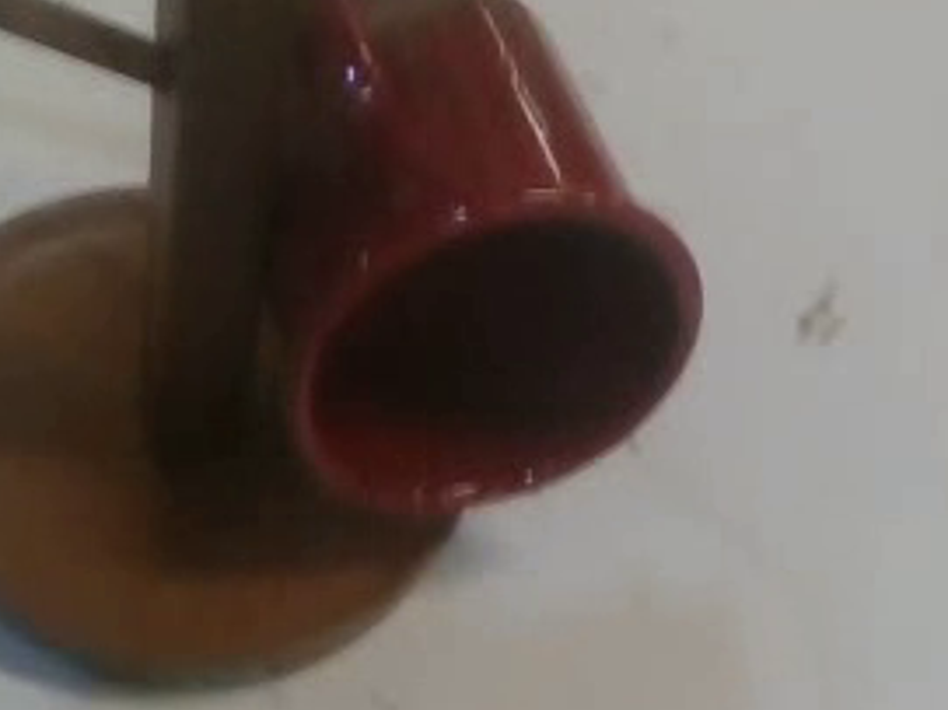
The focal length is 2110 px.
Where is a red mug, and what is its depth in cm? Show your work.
Location: (487, 316)
Edges: (461, 510), (519, 6)
Apparent span = sqrt((519 - 461)^2 + (510 - 6)^2) = 507 px
True span ≈ 11.8 cm
Depth = focal length * true span / apparent span = 2110 * 11.8 / 507 = 49.1 cm
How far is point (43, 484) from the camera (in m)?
0.52
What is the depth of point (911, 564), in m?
0.58
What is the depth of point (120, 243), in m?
0.56
